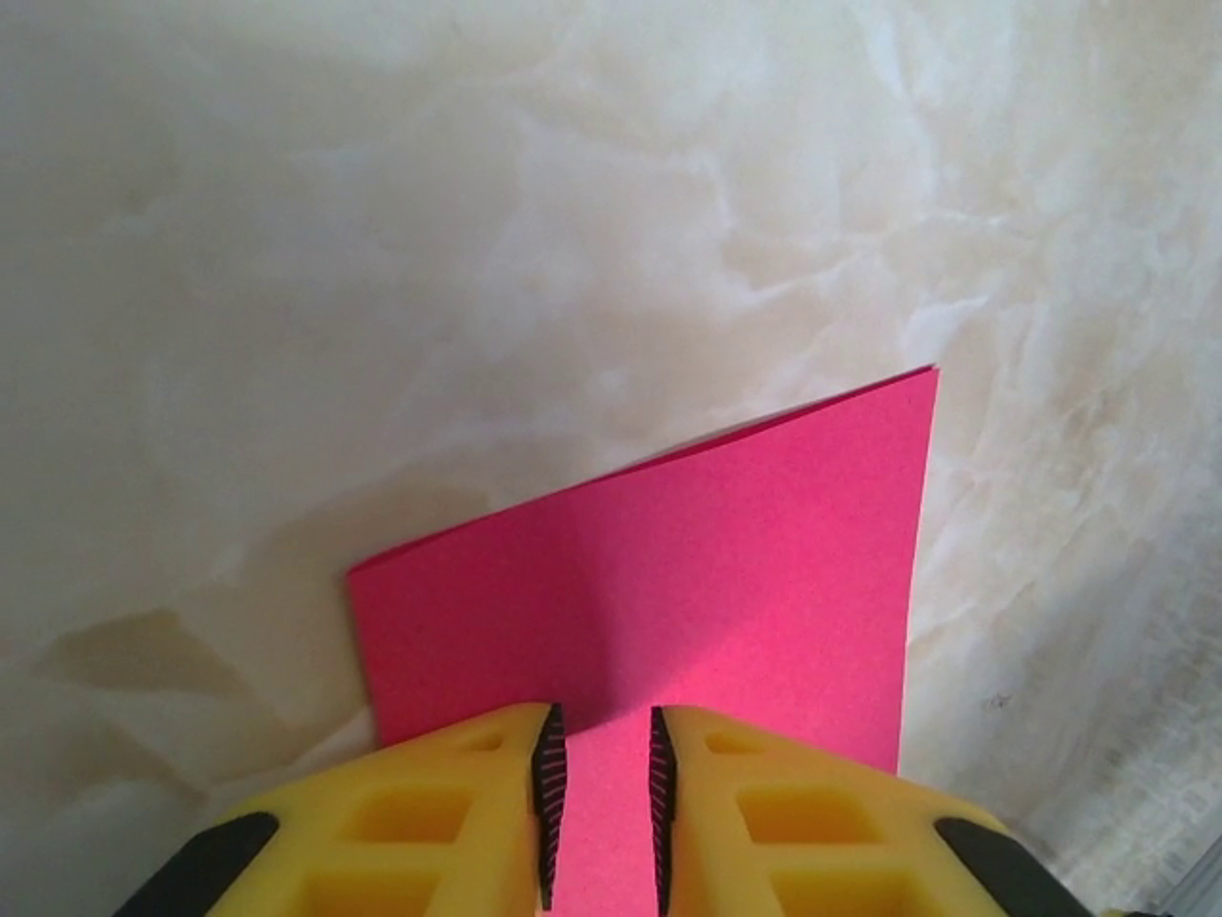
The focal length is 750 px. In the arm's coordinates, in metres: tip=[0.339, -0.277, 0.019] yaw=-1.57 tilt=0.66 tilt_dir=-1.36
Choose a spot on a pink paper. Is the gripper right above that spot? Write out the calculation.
Pink paper: at (728, 574)
Spot straight below the gripper: (587, 723)
Offset right in the image ~ 0.023 m
Offset up in the image ~ 0.015 m
Image right, in the arm's axes = (cos(yaw), sin(yaw)) = (cos(-1.57), sin(-1.57)) = (0.001, -1.000)
Image up, in the arm's axes = (-sin(yaw), cos(yaw)) = (1.000, 0.001)
Move = offset right * image right + offset up * image up = 0.023 * (0.001, -1.000) + 0.015 * (1.000, 0.001) = (0.015, -0.023) m
New position = tip + move = (0.339, -0.277) + (0.015, -0.023) = (0.354, -0.300) m
Distance to move = sqrt(0.015**2 + (-0.023)**2) = 0.027 m
Lined up (within 0.02 m)? 0.027 >= 0.02, so no
